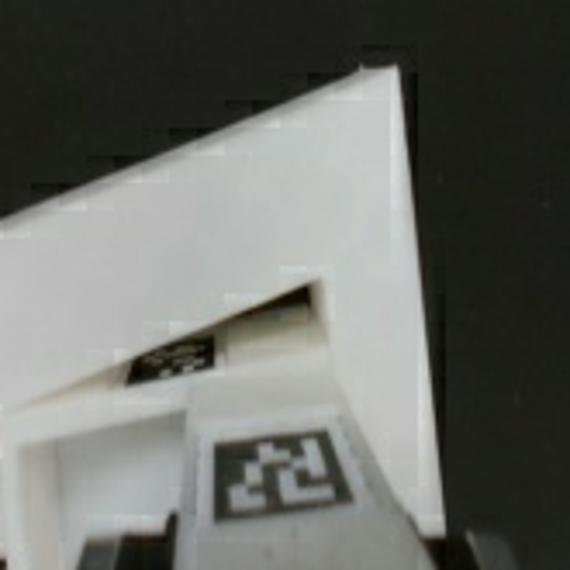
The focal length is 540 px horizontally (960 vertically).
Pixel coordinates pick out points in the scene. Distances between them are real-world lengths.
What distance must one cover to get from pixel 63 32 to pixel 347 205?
72 millimetres

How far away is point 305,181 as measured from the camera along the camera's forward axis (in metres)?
0.11

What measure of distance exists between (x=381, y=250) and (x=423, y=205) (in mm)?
34

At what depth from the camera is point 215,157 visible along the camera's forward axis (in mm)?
110

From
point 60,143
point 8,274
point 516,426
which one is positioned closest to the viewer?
point 8,274

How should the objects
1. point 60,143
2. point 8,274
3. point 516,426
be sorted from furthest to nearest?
1. point 516,426
2. point 60,143
3. point 8,274

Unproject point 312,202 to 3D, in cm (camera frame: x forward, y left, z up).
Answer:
(11.3, -0.6, 1.0)

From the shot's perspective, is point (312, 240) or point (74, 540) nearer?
point (312, 240)

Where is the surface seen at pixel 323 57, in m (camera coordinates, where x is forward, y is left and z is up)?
(0.138, -0.009, 0.032)

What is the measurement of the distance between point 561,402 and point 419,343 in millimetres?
61

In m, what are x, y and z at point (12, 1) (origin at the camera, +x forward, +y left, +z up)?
(0.127, 0.065, 0.038)

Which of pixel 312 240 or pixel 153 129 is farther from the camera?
pixel 153 129

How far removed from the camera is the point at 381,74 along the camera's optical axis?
0.11m

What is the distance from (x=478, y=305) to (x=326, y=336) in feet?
0.17

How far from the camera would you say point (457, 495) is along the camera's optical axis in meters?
0.15

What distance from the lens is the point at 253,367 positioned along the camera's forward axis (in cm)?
11.2

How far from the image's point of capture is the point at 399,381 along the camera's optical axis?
118 millimetres

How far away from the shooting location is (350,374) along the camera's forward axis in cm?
11.7

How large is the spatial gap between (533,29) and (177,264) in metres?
0.10

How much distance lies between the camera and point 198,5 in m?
0.13

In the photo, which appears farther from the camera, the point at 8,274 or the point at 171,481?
the point at 171,481

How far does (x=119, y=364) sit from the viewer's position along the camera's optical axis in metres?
0.12

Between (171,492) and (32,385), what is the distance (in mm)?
44
